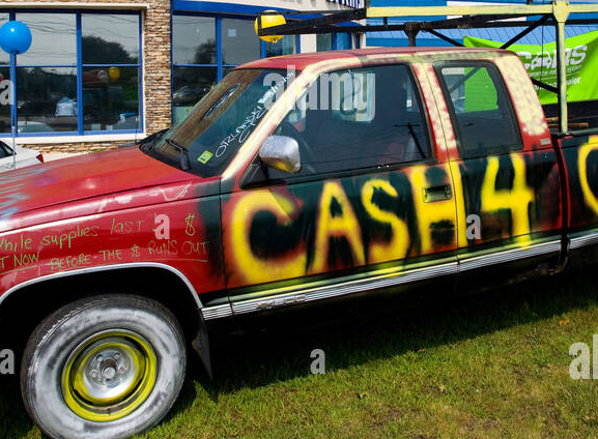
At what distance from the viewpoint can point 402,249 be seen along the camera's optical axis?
3898 millimetres

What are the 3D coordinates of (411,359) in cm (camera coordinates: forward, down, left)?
(438, 85, -70)

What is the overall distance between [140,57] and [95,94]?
56.2 inches

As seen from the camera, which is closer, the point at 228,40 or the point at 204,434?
the point at 204,434

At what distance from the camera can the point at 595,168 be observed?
4.43m

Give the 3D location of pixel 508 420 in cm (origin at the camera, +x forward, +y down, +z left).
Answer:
(359, 100, -105)

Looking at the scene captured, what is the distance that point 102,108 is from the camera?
17.2m

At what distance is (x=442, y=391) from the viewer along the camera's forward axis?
155 inches

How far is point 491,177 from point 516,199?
0.75 feet

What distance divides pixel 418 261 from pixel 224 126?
134 cm

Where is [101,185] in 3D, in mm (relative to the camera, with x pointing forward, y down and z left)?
(3535, -178, 995)

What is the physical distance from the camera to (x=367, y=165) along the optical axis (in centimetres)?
386

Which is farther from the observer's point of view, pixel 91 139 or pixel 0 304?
pixel 91 139

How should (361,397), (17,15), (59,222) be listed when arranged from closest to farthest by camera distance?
(59,222)
(361,397)
(17,15)

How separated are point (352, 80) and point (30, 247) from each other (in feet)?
6.35

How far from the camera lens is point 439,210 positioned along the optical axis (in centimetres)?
395

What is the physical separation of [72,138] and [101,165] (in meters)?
13.7

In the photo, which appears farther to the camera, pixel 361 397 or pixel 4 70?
pixel 4 70

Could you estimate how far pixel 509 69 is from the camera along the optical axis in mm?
4369

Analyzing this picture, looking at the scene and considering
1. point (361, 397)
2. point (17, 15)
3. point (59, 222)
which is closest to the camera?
point (59, 222)

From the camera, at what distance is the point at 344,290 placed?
12.5ft

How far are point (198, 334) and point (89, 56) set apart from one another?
48.4 ft

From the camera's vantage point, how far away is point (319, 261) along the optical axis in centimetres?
373
